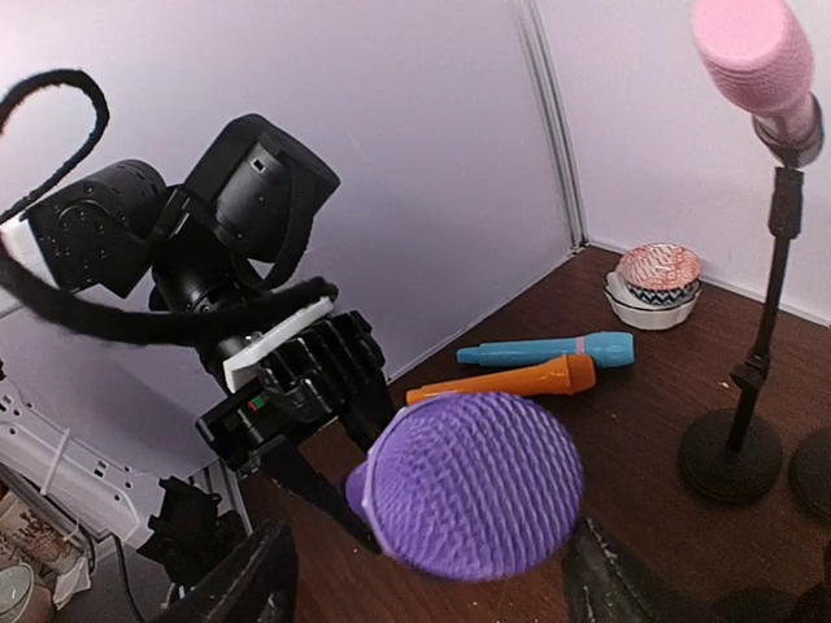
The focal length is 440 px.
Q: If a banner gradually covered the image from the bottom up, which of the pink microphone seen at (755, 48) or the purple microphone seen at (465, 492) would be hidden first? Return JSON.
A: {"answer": "the purple microphone"}
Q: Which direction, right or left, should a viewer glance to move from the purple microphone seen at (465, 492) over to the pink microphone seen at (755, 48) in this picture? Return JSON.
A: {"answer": "right"}
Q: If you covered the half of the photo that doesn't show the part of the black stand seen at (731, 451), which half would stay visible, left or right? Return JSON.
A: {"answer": "right"}
